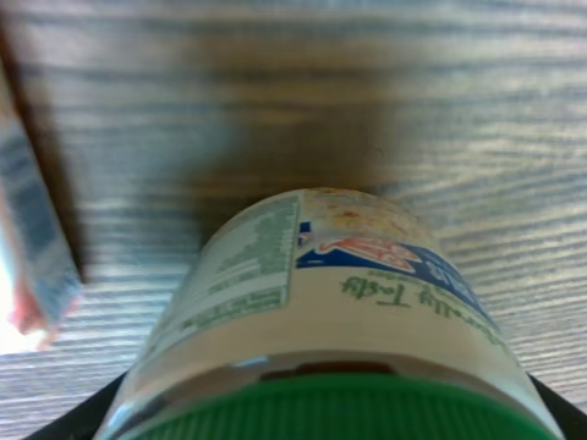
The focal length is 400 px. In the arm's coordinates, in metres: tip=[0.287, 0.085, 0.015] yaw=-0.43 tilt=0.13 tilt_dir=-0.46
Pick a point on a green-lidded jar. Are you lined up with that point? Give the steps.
Green-lidded jar: pixel (327, 336)
Where the gripper would land: (325, 305)
Error right in the image ≈ -0.005 m
Error up in the image ≈ 0.037 m (measured in the arm's xy plane; from this camera angle, the point appears below the landing spot)
Image right, in the arm's axes = (cos(yaw), sin(yaw)) = (cos(-0.43), sin(-0.43)) = (0.909, -0.417)
Image up, in the arm's axes = (-sin(yaw), cos(yaw)) = (0.417, 0.909)
Move = error right × image right + error up × image up = -0.005 × (0.909, -0.417) + 0.037 × (0.417, 0.909) = (0.011, 0.036) m
Target = tip + move = (0.287, 0.085) + (0.011, 0.036) = (0.298, 0.121) m
Distance to move = √(0.011² + 0.036²) = 0.038 m
Lined up (within 0.02 m)? 0.038 ≥ 0.02, so no
